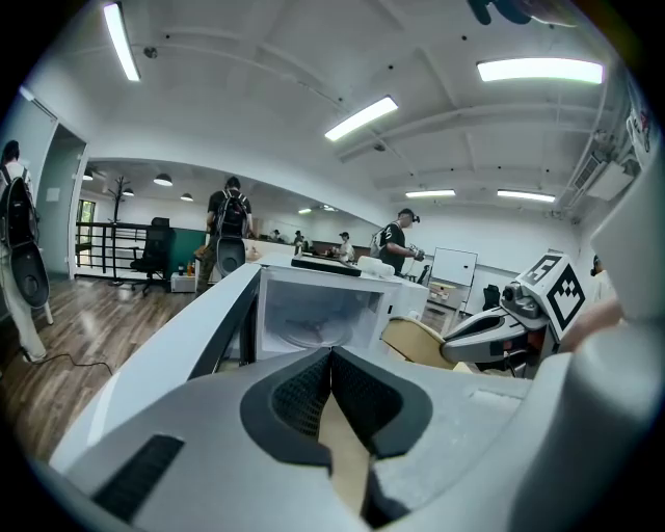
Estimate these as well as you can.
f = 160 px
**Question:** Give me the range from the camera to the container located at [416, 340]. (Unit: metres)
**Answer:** 0.18 m

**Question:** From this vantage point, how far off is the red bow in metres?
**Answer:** not in this picture

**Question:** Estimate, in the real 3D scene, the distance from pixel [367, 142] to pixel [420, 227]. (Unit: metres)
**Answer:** 3.10 m

